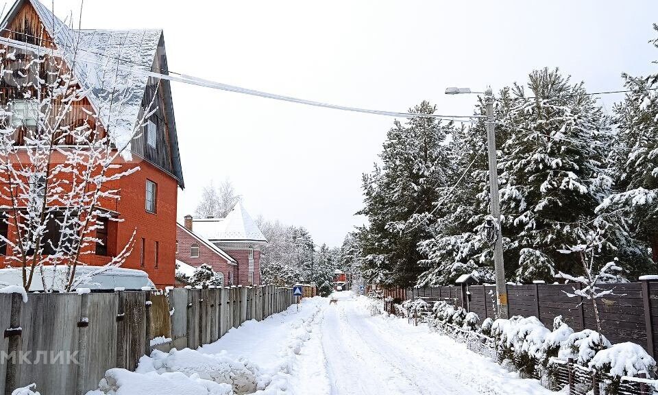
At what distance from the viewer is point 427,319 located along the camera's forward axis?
2197 cm

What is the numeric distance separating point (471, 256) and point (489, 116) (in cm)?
1392

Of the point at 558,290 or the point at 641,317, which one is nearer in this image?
the point at 641,317

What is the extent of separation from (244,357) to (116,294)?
15.9 ft

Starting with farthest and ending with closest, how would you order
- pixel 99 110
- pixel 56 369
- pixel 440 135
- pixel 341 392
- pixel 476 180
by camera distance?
1. pixel 440 135
2. pixel 476 180
3. pixel 341 392
4. pixel 99 110
5. pixel 56 369

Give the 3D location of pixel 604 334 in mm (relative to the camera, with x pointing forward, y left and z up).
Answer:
(9023, -4900, -2429)

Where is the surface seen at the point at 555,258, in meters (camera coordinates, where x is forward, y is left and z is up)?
(21.86, -9.75, -2.61)

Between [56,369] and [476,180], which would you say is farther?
[476,180]

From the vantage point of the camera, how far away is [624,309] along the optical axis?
8398mm

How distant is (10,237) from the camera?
16344 mm

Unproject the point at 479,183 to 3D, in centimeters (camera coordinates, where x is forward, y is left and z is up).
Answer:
(2622, -777, 73)

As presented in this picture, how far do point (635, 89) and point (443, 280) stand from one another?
12968mm

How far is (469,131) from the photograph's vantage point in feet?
92.4

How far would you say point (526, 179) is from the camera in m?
22.7

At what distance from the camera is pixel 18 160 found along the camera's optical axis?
6902 millimetres

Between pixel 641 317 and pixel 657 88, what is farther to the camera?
pixel 657 88

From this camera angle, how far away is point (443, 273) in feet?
87.0

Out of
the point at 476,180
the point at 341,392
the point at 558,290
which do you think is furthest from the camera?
the point at 476,180

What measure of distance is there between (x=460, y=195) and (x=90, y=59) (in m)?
21.7

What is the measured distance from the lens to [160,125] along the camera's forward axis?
23984 mm

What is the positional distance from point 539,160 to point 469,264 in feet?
18.9

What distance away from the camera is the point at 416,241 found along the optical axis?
1259 inches

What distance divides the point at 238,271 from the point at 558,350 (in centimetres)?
4659
